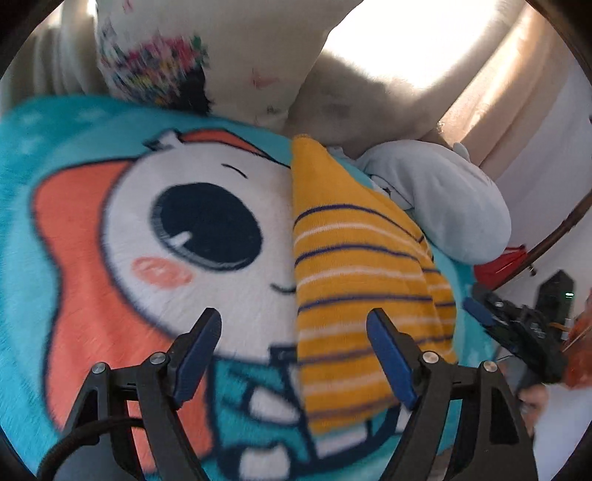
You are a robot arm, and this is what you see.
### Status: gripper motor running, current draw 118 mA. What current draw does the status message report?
The status message reports a current draw of 118 mA.

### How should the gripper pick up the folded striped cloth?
Pinch the folded layers together gently and lift slowly so that it stays folded and the blanket beneath isn't caught.

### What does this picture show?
A robot or hand-held gripper is over a bright cartoon blanket with a folded striped cloth item on it, and pillows lie behind.

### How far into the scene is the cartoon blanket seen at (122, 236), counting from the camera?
roughly 14.5 cm

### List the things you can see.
I can see a cartoon blanket, a folded striped cloth item, a floral pillow, a rounded plush cushion, dark gripper fingers and part of another black device with a hand near it.

